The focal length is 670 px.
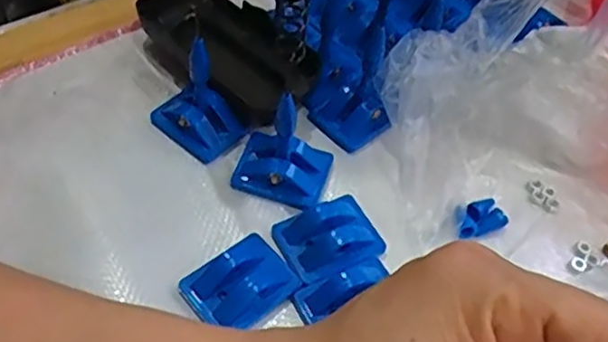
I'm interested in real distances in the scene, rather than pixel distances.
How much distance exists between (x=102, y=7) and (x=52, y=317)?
0.797 ft

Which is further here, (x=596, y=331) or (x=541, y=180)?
(x=541, y=180)

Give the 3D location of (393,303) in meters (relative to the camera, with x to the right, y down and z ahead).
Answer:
(0.024, 0.036, 0.183)

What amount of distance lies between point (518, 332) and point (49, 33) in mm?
318

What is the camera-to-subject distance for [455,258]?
0.185 m

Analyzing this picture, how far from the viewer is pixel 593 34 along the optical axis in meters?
0.336

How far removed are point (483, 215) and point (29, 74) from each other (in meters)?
0.252

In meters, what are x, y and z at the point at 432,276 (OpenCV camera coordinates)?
(0.035, 0.029, 0.184)

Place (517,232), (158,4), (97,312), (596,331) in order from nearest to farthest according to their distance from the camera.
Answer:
(596,331)
(97,312)
(517,232)
(158,4)

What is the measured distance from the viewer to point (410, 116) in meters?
0.322

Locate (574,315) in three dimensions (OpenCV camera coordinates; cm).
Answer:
(6.9, 3.7, 17.4)

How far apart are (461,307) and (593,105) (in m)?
0.183

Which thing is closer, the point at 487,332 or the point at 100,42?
the point at 487,332

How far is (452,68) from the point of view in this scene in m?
0.326

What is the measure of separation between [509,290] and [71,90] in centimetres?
26.8

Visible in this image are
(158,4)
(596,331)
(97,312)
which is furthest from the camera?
(158,4)

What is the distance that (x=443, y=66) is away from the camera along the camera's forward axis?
12.82 inches

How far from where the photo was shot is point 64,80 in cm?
36.4

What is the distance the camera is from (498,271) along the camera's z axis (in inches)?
7.03

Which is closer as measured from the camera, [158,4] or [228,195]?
[228,195]

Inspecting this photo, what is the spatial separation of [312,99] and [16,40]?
0.579 feet

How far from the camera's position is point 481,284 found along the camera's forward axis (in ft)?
0.583

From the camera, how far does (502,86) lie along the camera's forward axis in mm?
335
